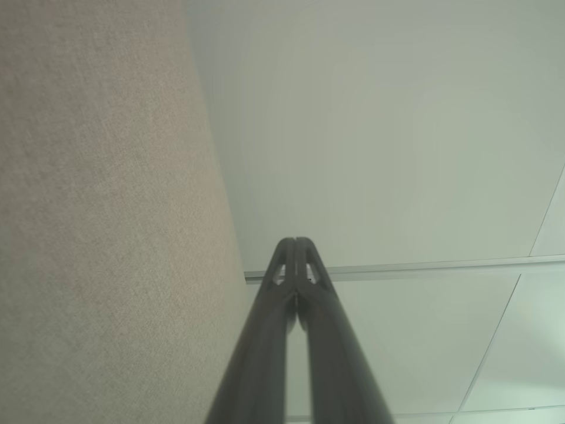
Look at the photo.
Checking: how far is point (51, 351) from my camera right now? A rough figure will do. 16 centimetres
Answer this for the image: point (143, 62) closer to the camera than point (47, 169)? Nope
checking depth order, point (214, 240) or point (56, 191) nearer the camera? Point (56, 191)
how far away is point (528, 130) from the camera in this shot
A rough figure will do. 51 centimetres
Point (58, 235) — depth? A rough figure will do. 16 centimetres
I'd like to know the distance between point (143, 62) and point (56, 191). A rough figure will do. 13 centimetres
